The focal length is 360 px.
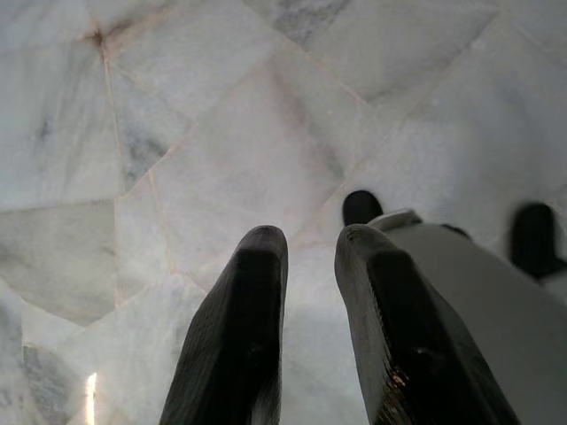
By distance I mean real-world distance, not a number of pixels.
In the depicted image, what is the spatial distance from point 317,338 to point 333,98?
1.472 feet

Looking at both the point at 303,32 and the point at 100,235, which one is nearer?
the point at 303,32

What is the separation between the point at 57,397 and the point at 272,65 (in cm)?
85.9

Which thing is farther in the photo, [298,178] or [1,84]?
[1,84]

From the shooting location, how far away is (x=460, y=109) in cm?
62.1

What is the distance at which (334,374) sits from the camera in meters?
0.684

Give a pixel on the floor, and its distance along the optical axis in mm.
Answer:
[221, 132], 691 mm

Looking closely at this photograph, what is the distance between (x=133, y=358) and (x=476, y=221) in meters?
0.732

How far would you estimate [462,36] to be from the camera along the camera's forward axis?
61.5 cm

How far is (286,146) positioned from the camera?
0.672m

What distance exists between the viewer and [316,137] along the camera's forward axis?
66.1cm

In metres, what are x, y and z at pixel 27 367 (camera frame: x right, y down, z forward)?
(-0.590, 0.357, 0.813)

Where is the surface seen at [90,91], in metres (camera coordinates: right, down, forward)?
(-0.402, -0.245, 0.735)

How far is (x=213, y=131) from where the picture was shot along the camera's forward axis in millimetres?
693

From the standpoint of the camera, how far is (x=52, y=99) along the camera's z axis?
0.754m

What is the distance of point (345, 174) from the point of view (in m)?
0.657

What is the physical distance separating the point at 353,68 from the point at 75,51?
567mm
